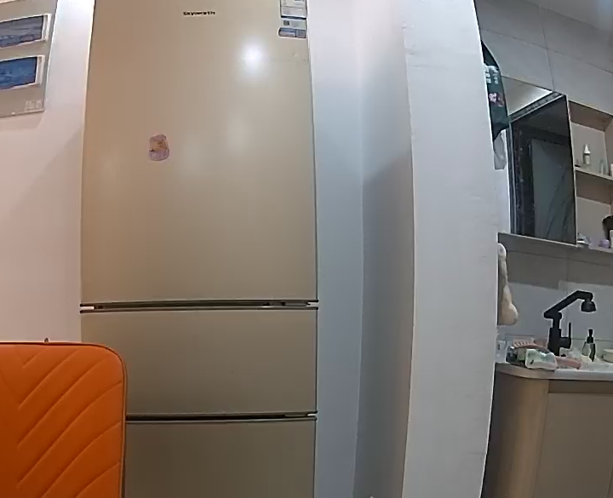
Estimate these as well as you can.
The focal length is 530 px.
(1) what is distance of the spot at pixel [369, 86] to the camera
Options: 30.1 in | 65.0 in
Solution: 65.0 in
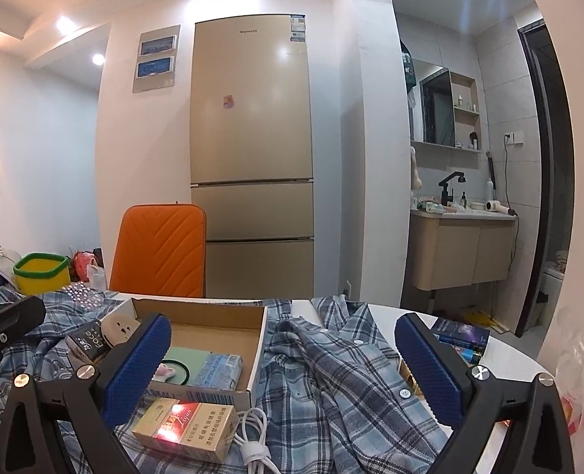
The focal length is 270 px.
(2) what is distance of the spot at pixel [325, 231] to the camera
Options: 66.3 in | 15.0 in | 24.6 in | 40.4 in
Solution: 66.3 in
